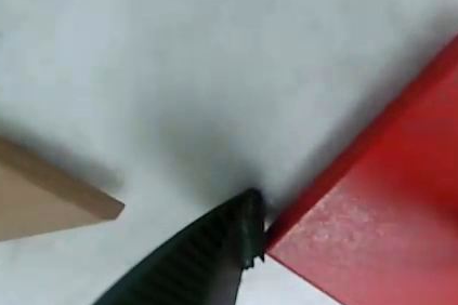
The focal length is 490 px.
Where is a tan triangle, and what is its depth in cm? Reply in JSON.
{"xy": [21, 196], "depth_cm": 12.4}
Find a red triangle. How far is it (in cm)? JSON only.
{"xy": [410, 239], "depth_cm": 12.8}
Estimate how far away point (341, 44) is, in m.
0.111
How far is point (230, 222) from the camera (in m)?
0.115
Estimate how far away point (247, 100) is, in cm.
11.9
